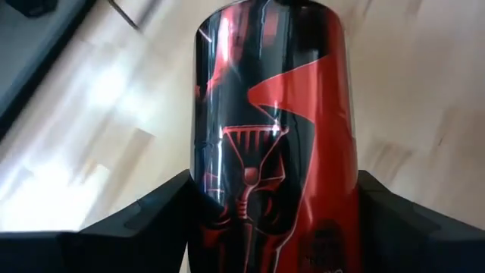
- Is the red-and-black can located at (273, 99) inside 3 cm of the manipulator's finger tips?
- nope
